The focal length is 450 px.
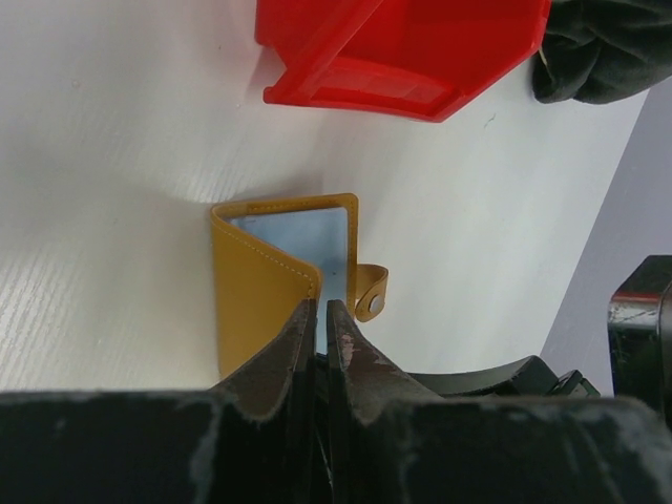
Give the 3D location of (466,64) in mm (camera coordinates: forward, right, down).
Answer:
(233, 67, -96)

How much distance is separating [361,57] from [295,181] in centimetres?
7.4

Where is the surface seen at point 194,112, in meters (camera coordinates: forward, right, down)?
(0.189, -0.059, -0.058)

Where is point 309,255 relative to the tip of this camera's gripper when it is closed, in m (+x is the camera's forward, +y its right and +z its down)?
(0.074, -0.008, -0.017)

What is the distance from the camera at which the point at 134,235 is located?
0.185 m

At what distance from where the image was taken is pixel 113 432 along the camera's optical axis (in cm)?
3.1

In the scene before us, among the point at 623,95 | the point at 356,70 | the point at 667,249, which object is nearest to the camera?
the point at 356,70

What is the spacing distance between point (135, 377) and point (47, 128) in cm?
11.3

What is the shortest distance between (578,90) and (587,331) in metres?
0.417

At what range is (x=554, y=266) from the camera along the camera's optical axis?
57.6 cm

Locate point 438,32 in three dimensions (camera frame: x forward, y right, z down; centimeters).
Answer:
(23.8, 5.3, -11.5)

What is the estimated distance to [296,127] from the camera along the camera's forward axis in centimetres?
22.8

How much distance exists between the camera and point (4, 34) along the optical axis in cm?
13.8

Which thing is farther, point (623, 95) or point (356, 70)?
point (623, 95)

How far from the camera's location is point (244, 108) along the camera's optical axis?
0.204m

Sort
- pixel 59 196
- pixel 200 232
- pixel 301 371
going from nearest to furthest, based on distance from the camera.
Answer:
pixel 301 371 → pixel 59 196 → pixel 200 232

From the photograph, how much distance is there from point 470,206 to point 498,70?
0.527ft

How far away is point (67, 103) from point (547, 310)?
0.600m

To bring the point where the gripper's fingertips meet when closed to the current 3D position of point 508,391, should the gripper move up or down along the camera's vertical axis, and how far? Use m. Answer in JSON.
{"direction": "down", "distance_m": 0.022}

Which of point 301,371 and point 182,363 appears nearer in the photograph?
point 301,371

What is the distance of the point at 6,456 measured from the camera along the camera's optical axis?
3.0 centimetres

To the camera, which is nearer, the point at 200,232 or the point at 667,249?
the point at 200,232

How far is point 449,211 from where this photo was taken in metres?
0.355

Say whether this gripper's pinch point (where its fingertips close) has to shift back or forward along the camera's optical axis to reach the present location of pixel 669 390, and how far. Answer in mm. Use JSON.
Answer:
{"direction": "back", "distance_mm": 66}

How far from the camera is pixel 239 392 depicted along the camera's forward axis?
0.248 feet

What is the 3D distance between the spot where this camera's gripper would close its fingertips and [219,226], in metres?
0.067

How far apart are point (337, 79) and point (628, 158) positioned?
2.218 ft
